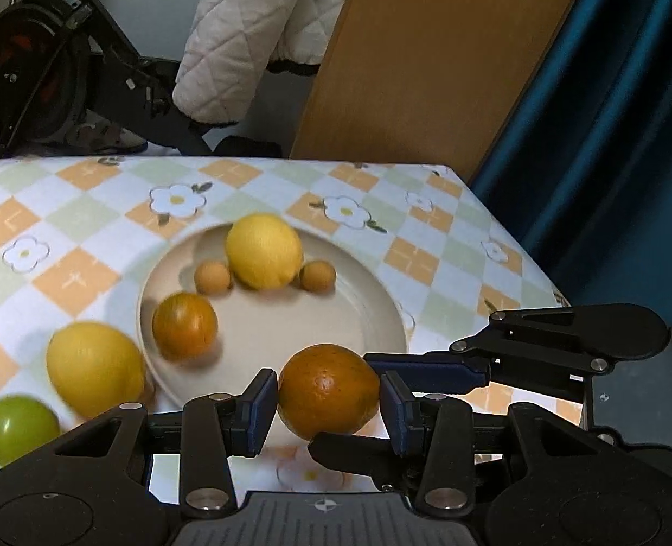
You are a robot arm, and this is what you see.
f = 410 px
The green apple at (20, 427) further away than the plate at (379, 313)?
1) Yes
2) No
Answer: 2) No
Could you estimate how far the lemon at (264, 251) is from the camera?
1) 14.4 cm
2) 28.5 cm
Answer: 2) 28.5 cm
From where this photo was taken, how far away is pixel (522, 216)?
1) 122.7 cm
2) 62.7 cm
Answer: 2) 62.7 cm
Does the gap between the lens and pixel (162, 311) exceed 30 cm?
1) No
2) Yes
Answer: 1) No
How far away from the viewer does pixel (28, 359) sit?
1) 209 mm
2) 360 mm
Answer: 1) 209 mm
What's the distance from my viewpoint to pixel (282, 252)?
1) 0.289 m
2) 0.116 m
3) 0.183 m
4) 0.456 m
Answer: 1) 0.289 m
